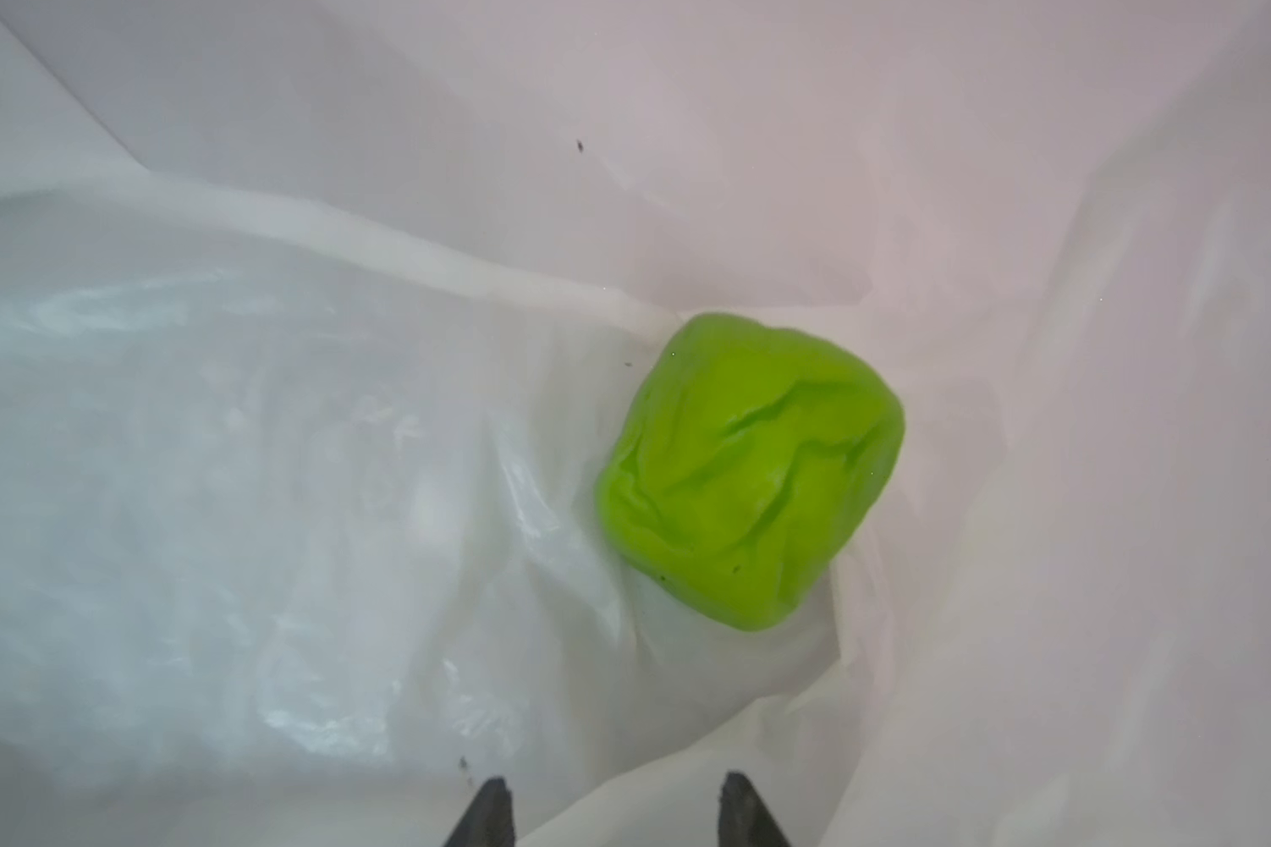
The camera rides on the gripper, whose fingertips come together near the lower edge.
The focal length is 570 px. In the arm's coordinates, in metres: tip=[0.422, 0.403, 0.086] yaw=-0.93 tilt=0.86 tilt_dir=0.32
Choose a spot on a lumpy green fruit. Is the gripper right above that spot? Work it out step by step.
Lumpy green fruit: pixel (751, 466)
Spot straight below the gripper: (521, 766)
Offset right in the picture: about 0.039 m
Offset up in the picture: about 0.064 m
Picture right, in the arm's axes = (cos(yaw), sin(yaw)) = (cos(-0.93), sin(-0.93)) = (0.598, -0.802)
Picture up, in the arm's axes = (-sin(yaw), cos(yaw)) = (0.802, 0.598)
Move = offset right * picture right + offset up * picture up = 0.039 * (0.598, -0.802) + 0.064 * (0.802, 0.598) = (0.075, 0.007) m
Target = tip + move = (0.422, 0.403) + (0.075, 0.007) = (0.497, 0.410) m
Length of the move = sqrt(0.075^2 + 0.007^2) = 0.075 m
Lined up (within 0.02 m)? 0.075 >= 0.02, so no
